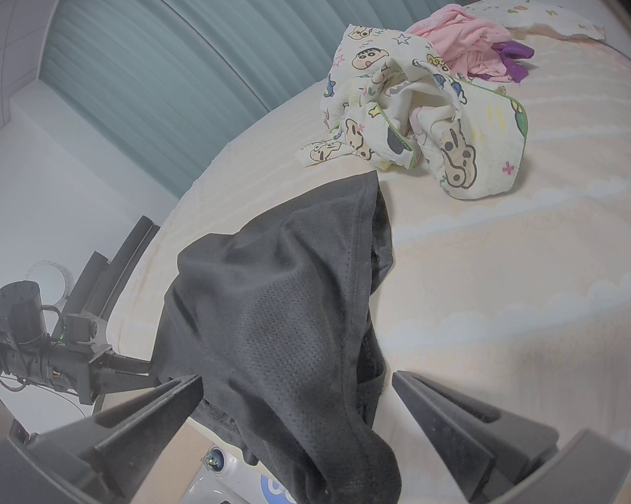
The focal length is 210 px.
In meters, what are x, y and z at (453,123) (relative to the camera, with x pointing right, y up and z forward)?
(0.093, 0.087, 0.116)

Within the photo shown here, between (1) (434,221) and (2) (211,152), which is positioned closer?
(1) (434,221)

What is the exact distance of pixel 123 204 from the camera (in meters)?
1.692

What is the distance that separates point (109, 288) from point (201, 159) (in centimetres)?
160.2

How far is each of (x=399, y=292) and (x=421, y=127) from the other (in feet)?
0.442

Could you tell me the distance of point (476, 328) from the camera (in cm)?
9.0

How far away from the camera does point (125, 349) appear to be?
0.325m

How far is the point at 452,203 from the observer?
144 mm

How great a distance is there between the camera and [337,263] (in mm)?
138

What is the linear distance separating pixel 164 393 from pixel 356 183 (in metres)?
0.194

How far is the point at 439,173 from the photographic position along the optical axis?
15.6 centimetres

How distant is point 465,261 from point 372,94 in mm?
177

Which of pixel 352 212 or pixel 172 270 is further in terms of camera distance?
pixel 172 270

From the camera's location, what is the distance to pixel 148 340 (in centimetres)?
27.6

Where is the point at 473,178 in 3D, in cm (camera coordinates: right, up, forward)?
(11.5, 5.5, 12.9)

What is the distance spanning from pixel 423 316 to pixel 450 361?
0.029 m

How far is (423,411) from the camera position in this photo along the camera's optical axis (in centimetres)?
6.2

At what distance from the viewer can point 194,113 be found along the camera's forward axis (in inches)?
57.46

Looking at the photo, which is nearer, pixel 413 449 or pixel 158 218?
pixel 413 449

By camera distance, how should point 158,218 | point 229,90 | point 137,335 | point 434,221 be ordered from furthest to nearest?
point 158,218, point 229,90, point 137,335, point 434,221

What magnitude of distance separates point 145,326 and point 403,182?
0.489 meters

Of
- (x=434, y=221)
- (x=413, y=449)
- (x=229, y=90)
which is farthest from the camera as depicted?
(x=229, y=90)

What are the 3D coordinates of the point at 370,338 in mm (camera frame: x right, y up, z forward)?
(33, -50, 114)
